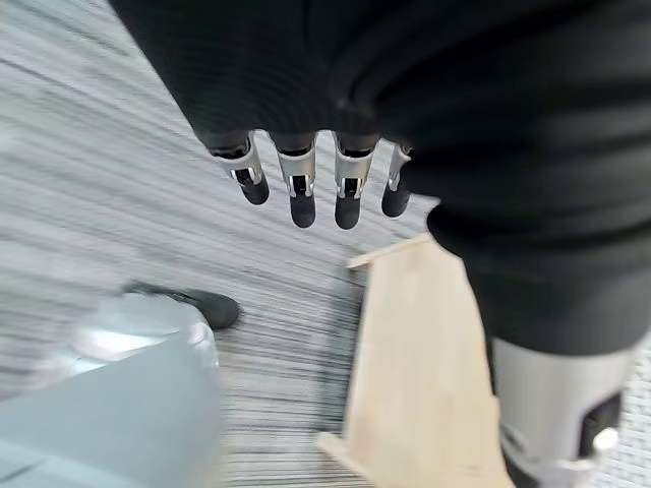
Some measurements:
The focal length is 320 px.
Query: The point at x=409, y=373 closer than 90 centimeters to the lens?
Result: yes
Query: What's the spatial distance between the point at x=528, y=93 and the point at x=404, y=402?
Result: The distance is about 506 millimeters.
